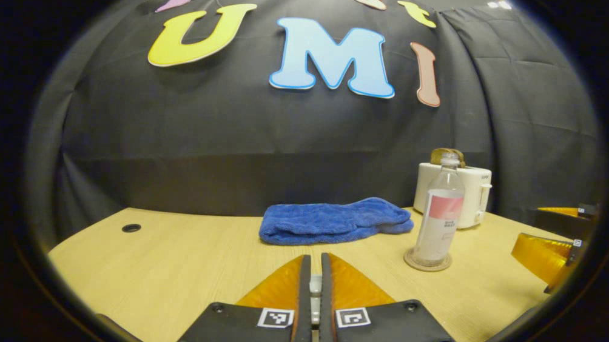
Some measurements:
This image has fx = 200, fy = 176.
Q1. What's the 3D distance pixel (441, 279) to the bottle at pixel (438, 215)?
A1. 0.120 metres.

Q2. Please report the distance between the lens and the bottle at pixel (438, 215).
A2. 0.225 metres.

Q3. Which one is closer to the lens, pixel (415, 46) or pixel (441, 279), in this image?
A3. Pixel (441, 279).

Q4. Is pixel (362, 40) less than 0.4 metres out from the lens? Write 1 for yes and 0 for no.
A4. 0

Q5. Of pixel (259, 73) and pixel (167, 237), which has the smaller depth?
A5. Pixel (167, 237).

